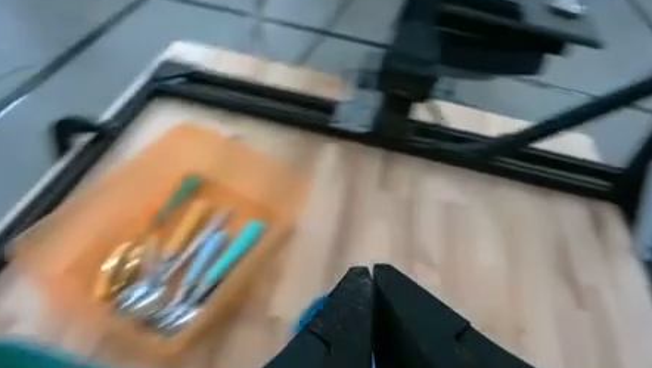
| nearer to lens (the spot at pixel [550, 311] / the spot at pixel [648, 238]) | spot at pixel [550, 311] |
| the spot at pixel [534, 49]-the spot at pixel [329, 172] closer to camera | spot at pixel [329, 172] |
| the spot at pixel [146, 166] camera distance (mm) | 573 |
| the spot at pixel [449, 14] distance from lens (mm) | 1080 |
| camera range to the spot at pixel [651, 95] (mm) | 612 |
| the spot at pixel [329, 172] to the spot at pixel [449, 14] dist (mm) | 610 |
